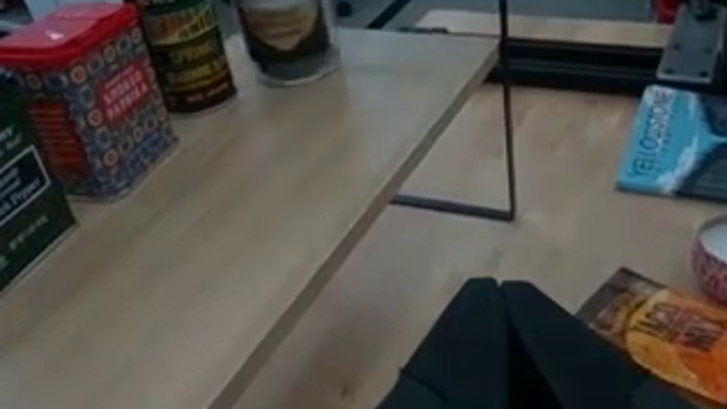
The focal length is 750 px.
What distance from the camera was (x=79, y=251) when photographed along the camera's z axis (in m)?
0.354

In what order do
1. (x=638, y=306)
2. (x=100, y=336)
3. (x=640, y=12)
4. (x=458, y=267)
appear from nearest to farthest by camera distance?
(x=100, y=336), (x=638, y=306), (x=458, y=267), (x=640, y=12)

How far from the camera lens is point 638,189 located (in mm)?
563

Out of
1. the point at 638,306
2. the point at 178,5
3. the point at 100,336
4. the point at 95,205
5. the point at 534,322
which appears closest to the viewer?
the point at 534,322

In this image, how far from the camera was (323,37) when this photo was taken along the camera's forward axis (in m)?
0.472

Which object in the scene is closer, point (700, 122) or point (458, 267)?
point (458, 267)

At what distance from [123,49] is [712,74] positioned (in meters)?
0.523

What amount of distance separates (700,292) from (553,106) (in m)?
0.274

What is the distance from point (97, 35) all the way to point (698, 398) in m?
0.363

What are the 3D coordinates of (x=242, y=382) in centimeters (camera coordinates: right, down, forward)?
(-4.4, 6.6, 28.2)

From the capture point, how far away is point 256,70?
485 millimetres

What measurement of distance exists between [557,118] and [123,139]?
42.1 centimetres

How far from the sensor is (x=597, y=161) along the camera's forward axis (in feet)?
2.001

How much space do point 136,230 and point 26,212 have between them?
47mm

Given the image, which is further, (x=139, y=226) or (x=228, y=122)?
(x=228, y=122)

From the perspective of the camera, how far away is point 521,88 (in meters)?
0.734

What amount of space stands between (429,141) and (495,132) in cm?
28.6

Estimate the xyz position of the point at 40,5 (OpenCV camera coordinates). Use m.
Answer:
(-1.059, -0.658, 2.552)

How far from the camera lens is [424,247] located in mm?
551

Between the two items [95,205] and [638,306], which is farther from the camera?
[638,306]

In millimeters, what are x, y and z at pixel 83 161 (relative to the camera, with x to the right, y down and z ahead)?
(-133, -21, 373)

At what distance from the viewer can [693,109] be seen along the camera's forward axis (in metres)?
0.635

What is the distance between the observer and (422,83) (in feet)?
1.473
